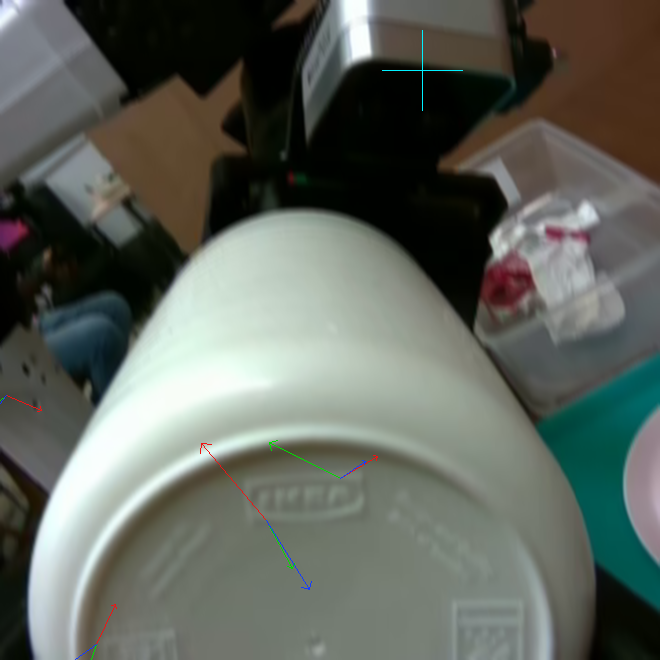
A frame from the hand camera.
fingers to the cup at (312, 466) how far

3.0 cm

